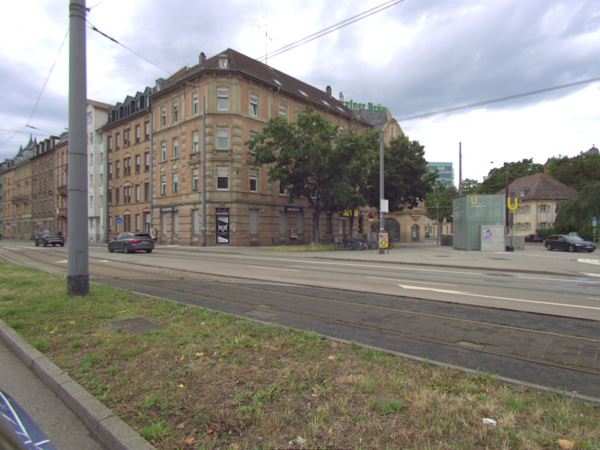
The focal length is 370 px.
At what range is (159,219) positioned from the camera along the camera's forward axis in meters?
39.6

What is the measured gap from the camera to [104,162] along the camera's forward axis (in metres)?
49.0

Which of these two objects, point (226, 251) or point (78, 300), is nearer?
point (78, 300)

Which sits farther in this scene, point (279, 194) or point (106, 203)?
point (106, 203)

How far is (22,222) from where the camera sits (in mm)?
75685

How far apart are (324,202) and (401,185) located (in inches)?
311

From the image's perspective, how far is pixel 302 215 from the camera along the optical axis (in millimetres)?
40767

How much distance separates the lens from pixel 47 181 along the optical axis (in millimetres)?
64979

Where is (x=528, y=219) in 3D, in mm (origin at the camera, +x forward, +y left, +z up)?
(68245, -42227, 968)

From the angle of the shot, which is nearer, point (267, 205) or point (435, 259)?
point (435, 259)

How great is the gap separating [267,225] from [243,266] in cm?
1986

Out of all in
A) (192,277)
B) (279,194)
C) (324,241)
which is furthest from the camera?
(279,194)

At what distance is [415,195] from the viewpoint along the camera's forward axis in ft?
136

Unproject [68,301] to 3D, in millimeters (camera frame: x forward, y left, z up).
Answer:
(7601, 4627, -1490)

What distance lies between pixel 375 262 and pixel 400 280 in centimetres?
724

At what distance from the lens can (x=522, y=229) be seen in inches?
2754

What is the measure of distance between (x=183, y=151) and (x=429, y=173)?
26624 mm

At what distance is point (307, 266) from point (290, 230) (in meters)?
21.9

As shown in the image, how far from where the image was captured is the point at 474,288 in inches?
390

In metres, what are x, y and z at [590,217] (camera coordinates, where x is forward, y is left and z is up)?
(54.78, -43.31, 1.10)

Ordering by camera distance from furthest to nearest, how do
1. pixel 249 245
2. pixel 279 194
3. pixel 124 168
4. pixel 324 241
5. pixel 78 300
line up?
pixel 124 168 → pixel 279 194 → pixel 324 241 → pixel 249 245 → pixel 78 300

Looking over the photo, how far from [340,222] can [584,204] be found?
40.1 m

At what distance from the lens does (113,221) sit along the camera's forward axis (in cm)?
4699
